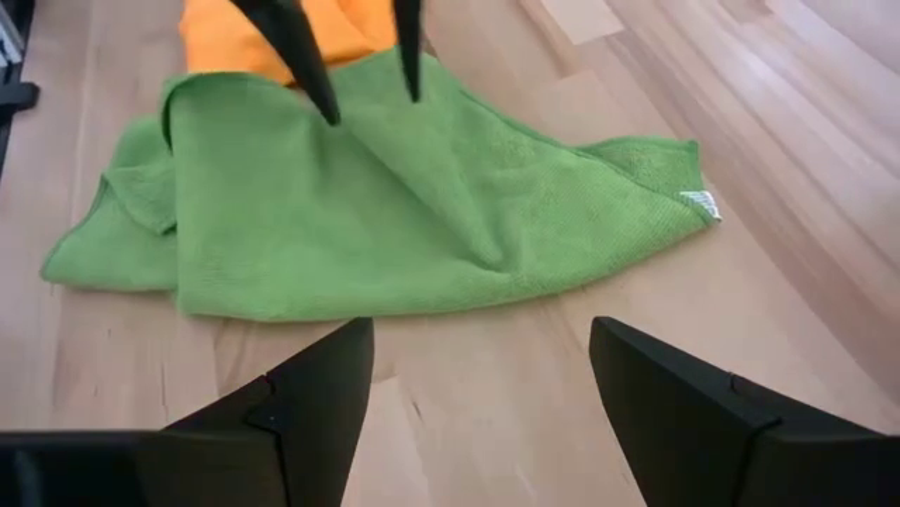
The white tag at <703, 204> never gets reached by a sideways scan starting at the image centre if the scan goes which way, left or right?

Left.

Suppose the picture were reflected as in a mirror. Where would the white tag at <703, 204> sit relative to the gripper, left or right?

Left.

